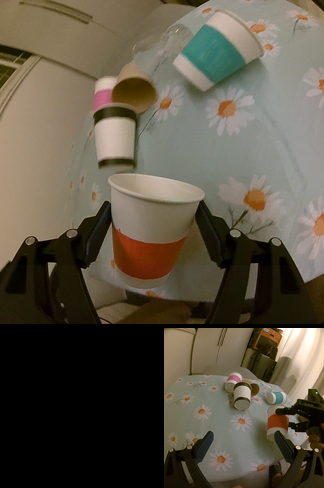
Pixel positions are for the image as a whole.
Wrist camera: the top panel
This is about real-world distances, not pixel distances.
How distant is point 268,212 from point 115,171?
244 mm

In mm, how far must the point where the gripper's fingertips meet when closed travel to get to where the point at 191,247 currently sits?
68

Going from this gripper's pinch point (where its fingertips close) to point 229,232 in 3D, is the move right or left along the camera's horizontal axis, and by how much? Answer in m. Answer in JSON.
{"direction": "right", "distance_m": 0.046}

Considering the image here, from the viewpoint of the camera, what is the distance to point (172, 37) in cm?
15.4

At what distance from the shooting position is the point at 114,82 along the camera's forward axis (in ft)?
0.839

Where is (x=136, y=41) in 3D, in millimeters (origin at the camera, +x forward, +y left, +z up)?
(458, 91, 476)

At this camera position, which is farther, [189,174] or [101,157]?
[101,157]

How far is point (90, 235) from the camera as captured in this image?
73 millimetres

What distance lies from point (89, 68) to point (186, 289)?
1.664 metres

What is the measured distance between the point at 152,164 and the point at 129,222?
128mm

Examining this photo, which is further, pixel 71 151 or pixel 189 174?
pixel 71 151

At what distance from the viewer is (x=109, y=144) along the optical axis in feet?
0.662

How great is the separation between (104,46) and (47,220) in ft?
4.671

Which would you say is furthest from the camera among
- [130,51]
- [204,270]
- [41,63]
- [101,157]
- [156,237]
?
[41,63]

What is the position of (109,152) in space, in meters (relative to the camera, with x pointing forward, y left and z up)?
(0.200, 0.071, 0.013)

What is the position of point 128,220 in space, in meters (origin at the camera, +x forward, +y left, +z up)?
(0.086, 0.020, -0.035)

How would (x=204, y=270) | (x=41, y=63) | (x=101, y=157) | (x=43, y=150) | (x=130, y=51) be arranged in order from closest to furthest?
1. (x=204, y=270)
2. (x=101, y=157)
3. (x=130, y=51)
4. (x=43, y=150)
5. (x=41, y=63)

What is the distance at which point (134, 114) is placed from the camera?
9.03 inches

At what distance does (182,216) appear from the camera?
0.087 m

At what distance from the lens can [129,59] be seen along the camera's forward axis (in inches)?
17.52

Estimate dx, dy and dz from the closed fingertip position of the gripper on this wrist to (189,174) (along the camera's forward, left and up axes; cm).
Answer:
(3.9, -3.8, 2.6)

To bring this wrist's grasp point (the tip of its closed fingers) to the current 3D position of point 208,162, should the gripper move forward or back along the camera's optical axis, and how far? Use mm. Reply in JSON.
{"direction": "forward", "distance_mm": 27}

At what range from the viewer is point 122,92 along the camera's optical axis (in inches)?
8.25

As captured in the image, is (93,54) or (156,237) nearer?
(156,237)

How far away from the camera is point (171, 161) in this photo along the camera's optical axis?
189mm

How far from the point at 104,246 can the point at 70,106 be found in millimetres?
1107

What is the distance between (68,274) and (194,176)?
0.146 meters
